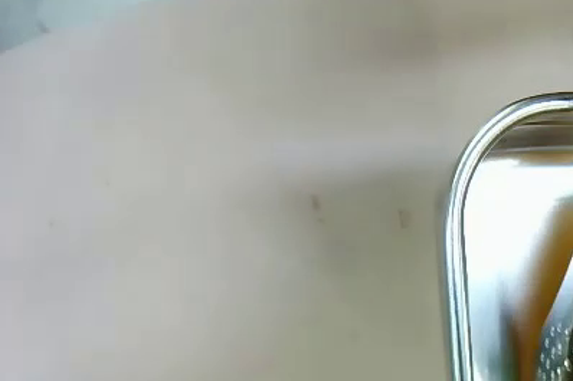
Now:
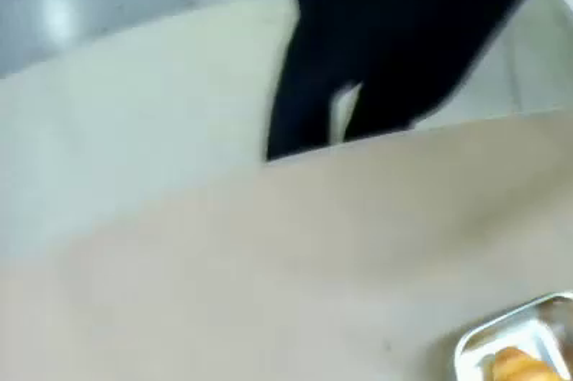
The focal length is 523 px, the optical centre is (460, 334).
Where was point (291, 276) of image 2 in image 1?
[230, 101]
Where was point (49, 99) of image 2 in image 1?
out of view
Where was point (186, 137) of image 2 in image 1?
out of view
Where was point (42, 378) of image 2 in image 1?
out of view
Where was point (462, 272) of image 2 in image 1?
[436, 133]
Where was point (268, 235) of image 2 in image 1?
[218, 51]
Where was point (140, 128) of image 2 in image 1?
out of view
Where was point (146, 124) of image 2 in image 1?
out of view
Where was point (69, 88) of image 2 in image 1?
out of view
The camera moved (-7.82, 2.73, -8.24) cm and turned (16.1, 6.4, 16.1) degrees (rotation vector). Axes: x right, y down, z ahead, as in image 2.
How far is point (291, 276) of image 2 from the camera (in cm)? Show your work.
Match in image 1: (230, 101)
Lens distortion: too large to triangulate
Depth by eye ≈ 37.8 cm
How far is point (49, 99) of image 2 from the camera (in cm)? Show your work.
Match in image 1: out of view, so can't triangulate
Depth by eye ≈ 107.8 cm
